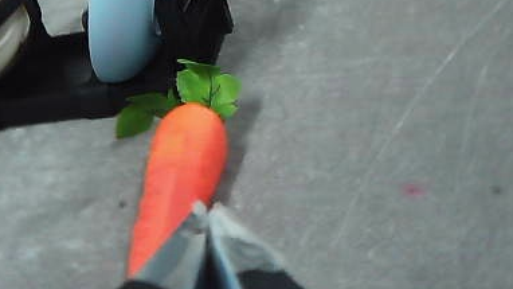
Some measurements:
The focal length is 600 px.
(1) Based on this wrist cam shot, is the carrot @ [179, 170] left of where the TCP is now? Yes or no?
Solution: yes
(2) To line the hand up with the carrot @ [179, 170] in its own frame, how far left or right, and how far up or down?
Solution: 0.6 inches to the left, then 2.7 inches down
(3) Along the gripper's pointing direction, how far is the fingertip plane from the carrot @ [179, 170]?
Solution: approximately 6.3 inches
